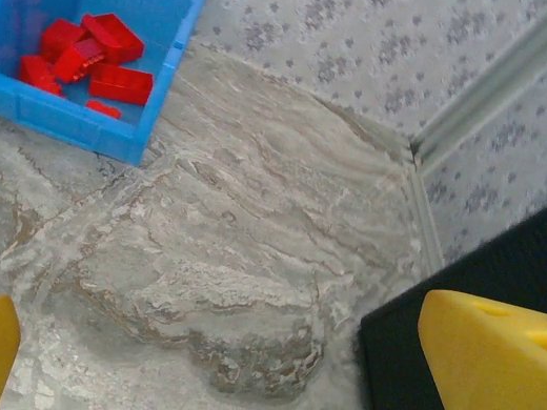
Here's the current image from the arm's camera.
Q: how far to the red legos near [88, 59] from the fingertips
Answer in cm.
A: Around 34.9 cm, I'd say.
